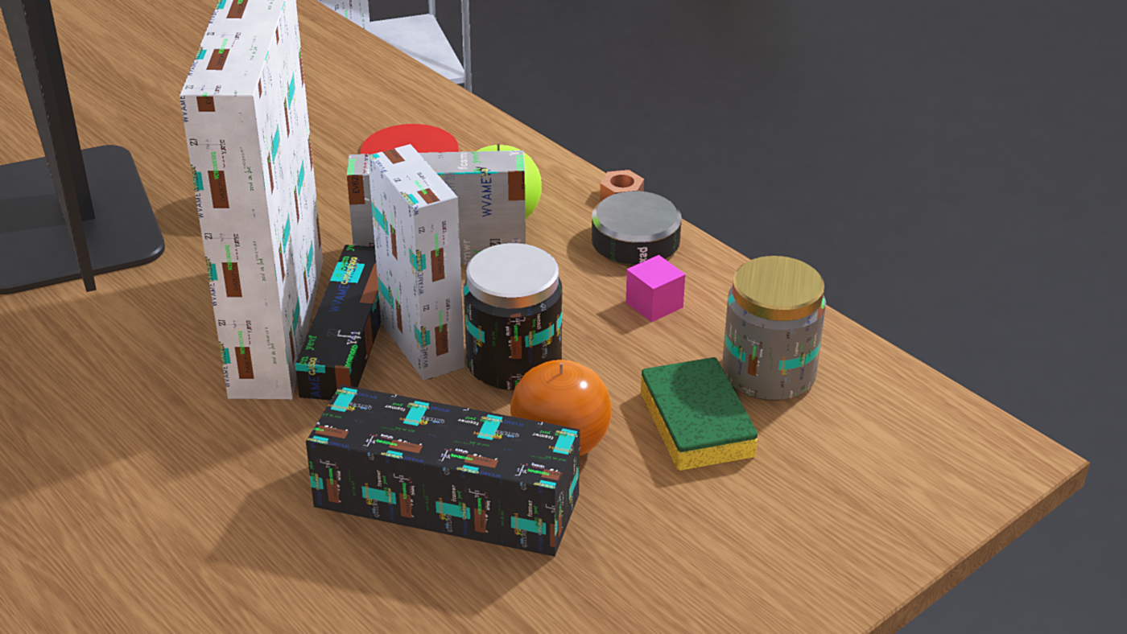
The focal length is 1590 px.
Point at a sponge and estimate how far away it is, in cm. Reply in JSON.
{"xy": [698, 413], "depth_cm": 128.5}
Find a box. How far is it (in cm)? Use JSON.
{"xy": [418, 260], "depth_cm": 128.2}
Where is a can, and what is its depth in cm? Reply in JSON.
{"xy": [635, 228], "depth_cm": 148.4}
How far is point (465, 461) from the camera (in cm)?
117.5
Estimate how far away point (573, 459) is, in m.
1.20
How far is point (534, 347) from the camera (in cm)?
131.9
